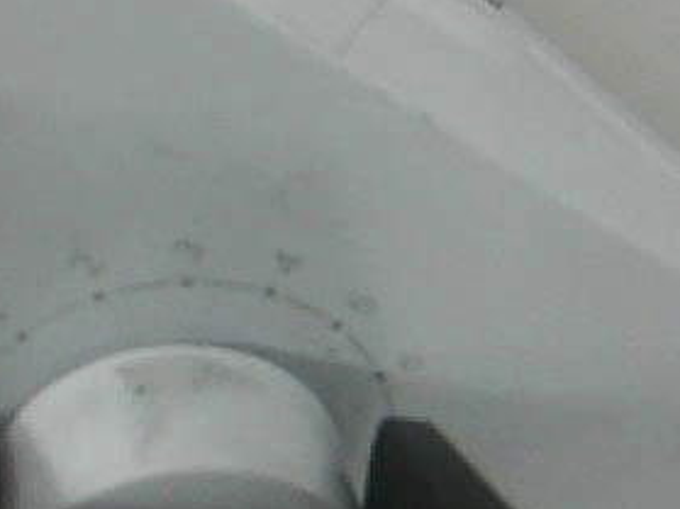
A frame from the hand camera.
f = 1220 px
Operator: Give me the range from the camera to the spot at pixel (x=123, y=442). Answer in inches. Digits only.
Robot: 3.9
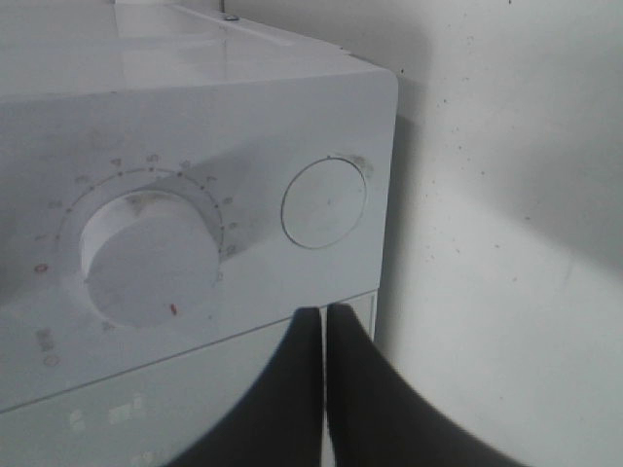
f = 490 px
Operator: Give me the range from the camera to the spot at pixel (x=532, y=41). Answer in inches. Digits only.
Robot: 5.5
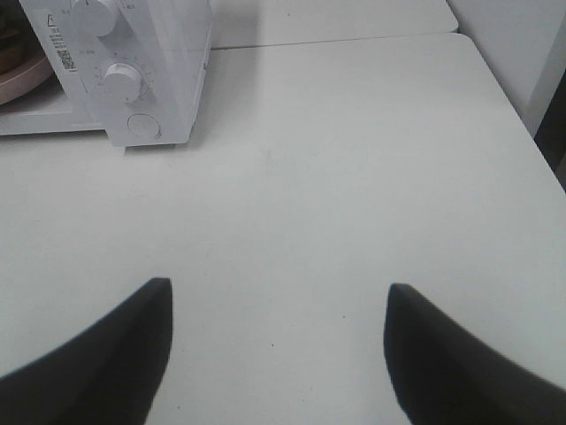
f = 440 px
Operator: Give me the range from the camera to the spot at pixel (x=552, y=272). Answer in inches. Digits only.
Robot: 15.7
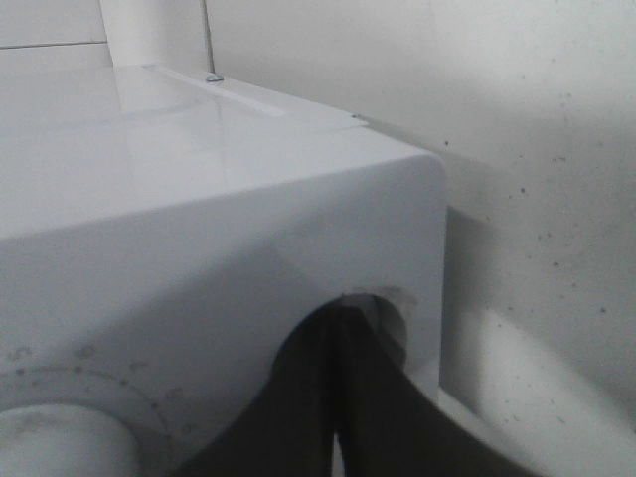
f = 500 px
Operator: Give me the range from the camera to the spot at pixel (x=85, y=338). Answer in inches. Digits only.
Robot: 3.2
